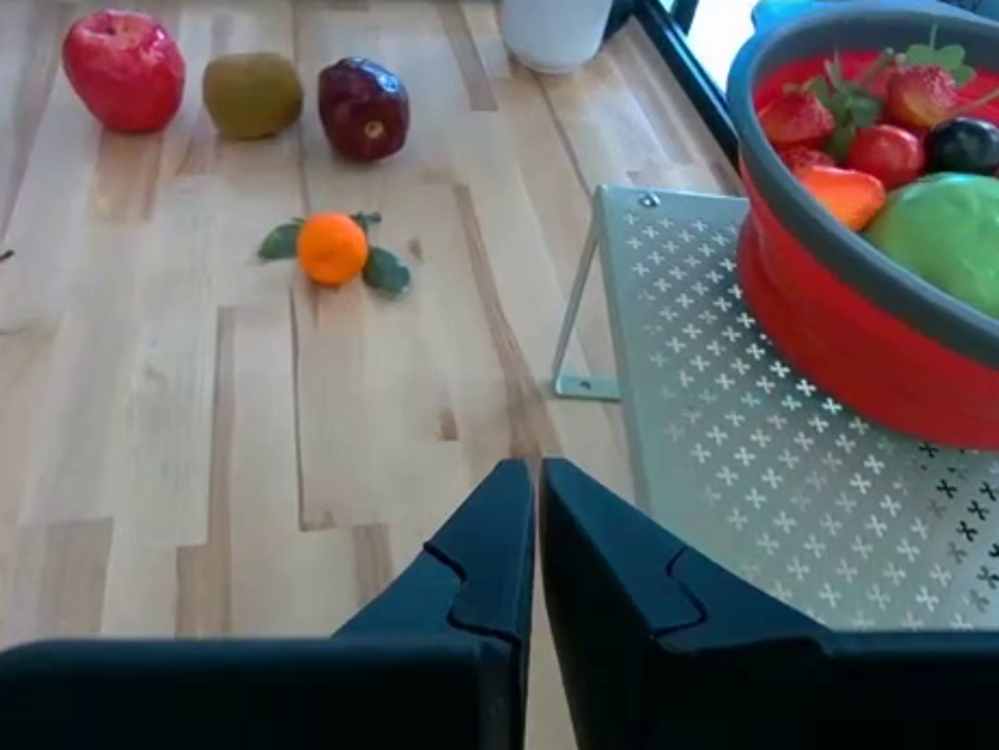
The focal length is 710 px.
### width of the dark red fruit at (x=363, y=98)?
6.2 centimeters

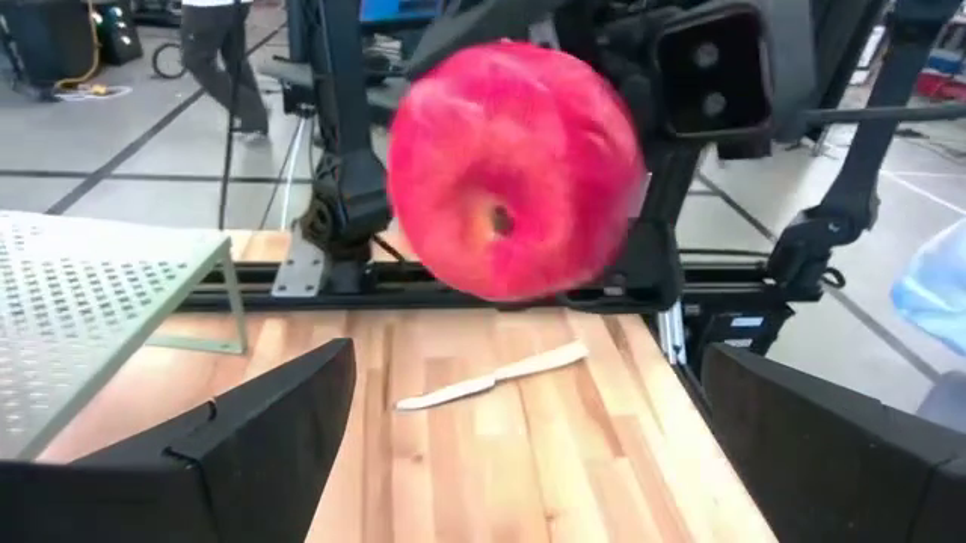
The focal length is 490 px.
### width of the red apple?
7.0 centimeters

